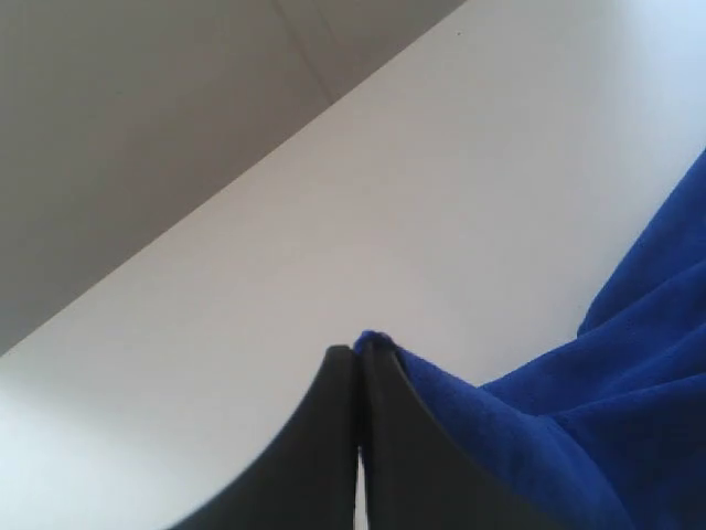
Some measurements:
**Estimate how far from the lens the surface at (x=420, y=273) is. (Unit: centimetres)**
42.7 cm

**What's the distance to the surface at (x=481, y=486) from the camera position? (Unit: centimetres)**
6.7 cm

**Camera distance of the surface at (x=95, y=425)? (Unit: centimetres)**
48.1 cm

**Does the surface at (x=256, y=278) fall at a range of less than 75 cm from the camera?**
yes

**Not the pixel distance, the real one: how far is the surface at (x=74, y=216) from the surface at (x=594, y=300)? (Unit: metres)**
0.609 m

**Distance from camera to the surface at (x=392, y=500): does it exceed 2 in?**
yes

